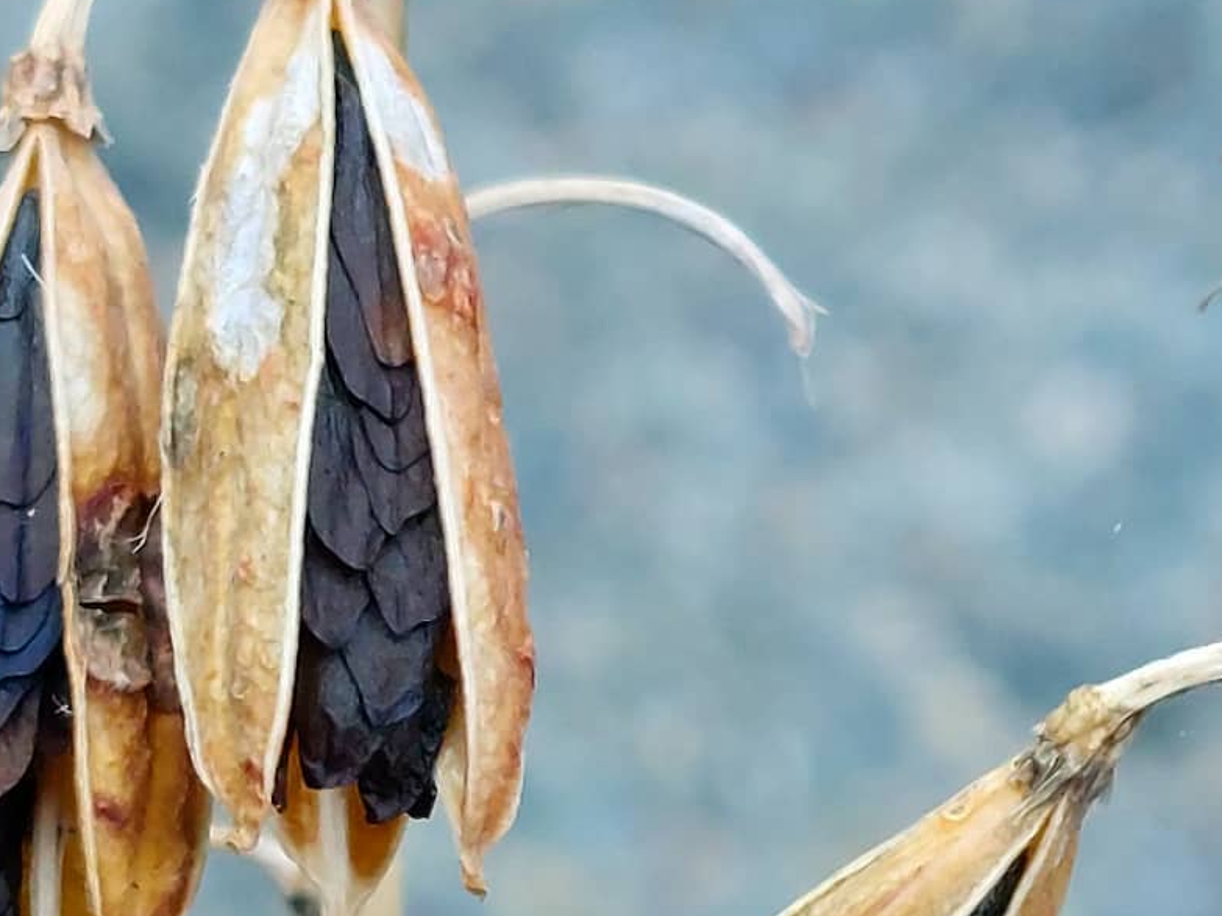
From the image, the width of the dried plant stem seen at column 673, row 214 is estimated at 0.1 cm.
Measured in 3D, the distance from the split seed pod seen at column 36, row 624 to the dried plant stem seen at column 673, row 214 is 3.2 cm.
The dried plant stem seen at column 673, row 214 appears at a camera distance of 16.0 cm.
